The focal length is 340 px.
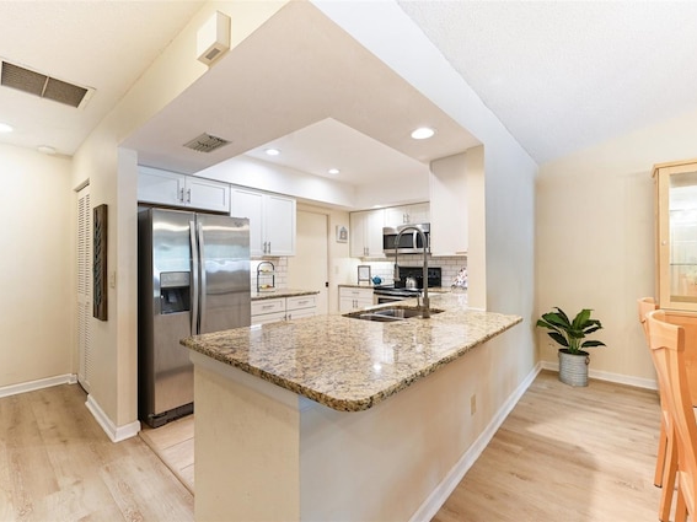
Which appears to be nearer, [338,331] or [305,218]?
[338,331]

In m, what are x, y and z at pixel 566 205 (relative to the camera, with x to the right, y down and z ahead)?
(2.44, -0.62, 3.83)

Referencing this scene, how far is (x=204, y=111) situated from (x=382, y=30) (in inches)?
41.8

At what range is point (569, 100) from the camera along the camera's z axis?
257 cm

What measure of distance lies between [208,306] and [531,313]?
326 cm

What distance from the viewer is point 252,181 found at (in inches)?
149

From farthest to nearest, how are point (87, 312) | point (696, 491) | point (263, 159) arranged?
point (263, 159) → point (87, 312) → point (696, 491)

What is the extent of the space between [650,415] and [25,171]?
6.06 m

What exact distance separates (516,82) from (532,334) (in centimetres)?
264

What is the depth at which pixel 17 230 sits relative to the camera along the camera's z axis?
3.21 meters

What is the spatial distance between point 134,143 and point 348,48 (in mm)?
1826

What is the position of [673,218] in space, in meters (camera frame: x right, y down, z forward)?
(2.82, -0.37, 2.99)

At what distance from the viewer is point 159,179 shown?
116 inches

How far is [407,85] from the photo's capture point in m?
1.60

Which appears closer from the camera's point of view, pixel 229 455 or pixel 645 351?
pixel 229 455

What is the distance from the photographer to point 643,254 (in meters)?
3.41

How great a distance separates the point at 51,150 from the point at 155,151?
5.49 ft

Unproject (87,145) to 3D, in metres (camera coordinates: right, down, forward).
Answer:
(-2.37, -1.05, 3.00)

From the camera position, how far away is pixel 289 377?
100 centimetres

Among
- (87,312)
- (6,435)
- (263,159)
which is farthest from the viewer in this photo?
(263,159)

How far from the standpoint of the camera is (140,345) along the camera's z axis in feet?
8.83

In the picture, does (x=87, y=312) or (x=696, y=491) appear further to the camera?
(x=87, y=312)

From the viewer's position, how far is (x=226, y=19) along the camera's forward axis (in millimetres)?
1356
